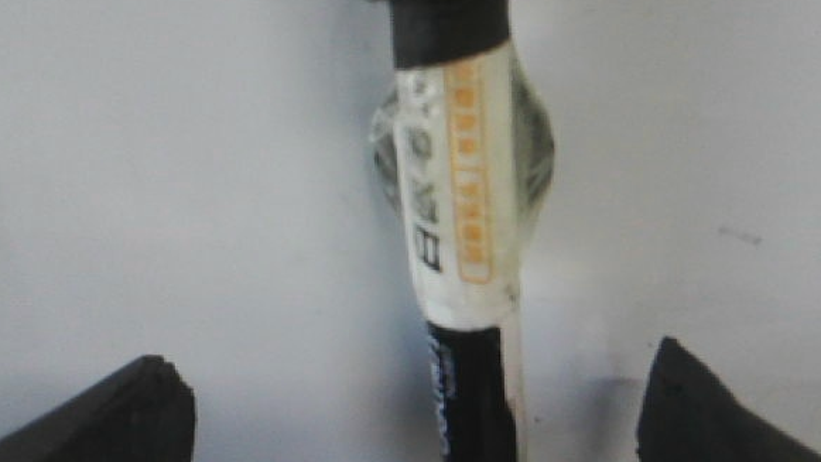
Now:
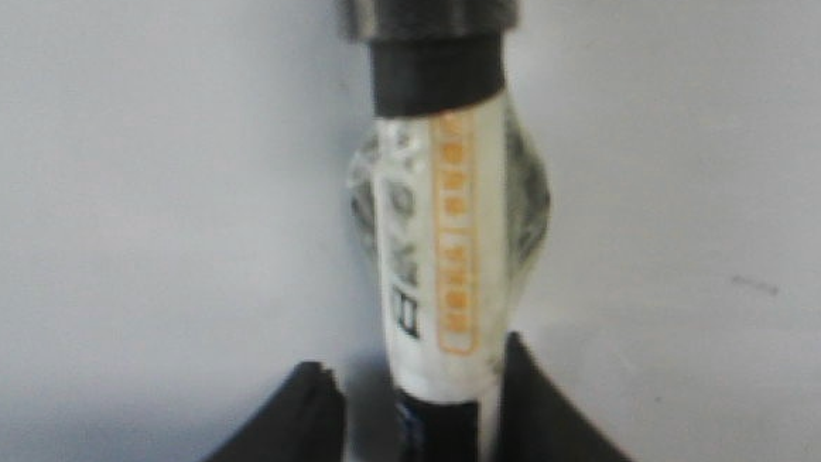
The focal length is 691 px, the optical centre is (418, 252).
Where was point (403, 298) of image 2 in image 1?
moved
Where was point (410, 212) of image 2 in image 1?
moved
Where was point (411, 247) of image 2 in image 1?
moved
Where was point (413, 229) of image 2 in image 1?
moved
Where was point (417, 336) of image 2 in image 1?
moved
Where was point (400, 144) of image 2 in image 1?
moved
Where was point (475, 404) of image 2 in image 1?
moved
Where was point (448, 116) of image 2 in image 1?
moved
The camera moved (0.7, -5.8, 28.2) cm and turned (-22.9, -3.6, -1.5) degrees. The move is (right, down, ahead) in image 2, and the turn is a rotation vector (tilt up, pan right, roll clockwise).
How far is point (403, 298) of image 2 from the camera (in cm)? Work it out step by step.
In image 1: it moved, so can't triangulate
Depth by eye ~ 9.5 cm
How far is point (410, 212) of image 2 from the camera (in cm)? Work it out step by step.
In image 1: it moved, so can't triangulate
Depth by eye ~ 8.9 cm
